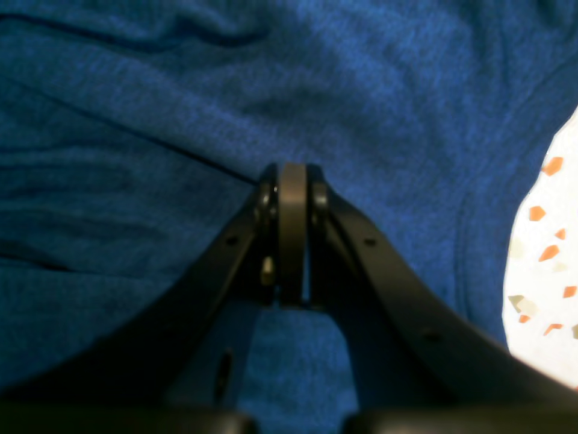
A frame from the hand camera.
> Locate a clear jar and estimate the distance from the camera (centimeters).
I'd need a view that shows the clear jar, and this one doesn't.
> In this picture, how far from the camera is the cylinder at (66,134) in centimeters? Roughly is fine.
No cylinder in view, so I can't say.
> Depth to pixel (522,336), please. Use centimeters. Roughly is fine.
About 18 centimetres
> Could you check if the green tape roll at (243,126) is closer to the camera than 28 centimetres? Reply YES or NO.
I can't tell, because I don't see any green tape roll.
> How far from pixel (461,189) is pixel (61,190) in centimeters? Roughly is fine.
About 19 centimetres
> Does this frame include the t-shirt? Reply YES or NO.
YES
